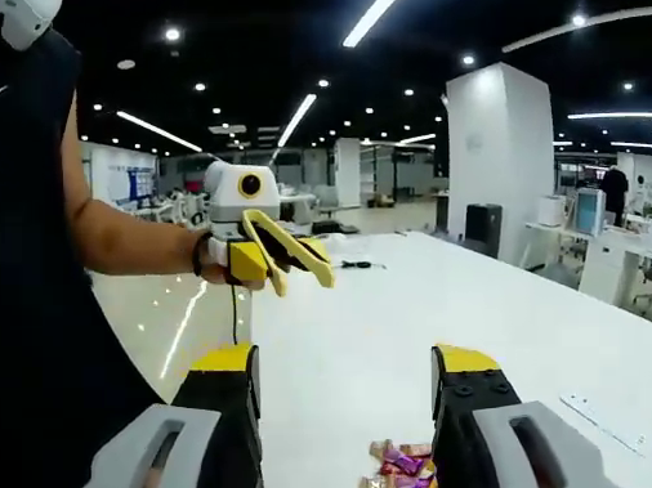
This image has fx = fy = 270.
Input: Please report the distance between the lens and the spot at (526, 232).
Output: around 2.40 meters
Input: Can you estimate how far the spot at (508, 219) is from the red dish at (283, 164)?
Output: I can't find the red dish in this picture.
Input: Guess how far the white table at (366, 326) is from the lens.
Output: around 0.77 meters
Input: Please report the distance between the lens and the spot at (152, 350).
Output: around 1.79 meters
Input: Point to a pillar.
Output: (500, 159)
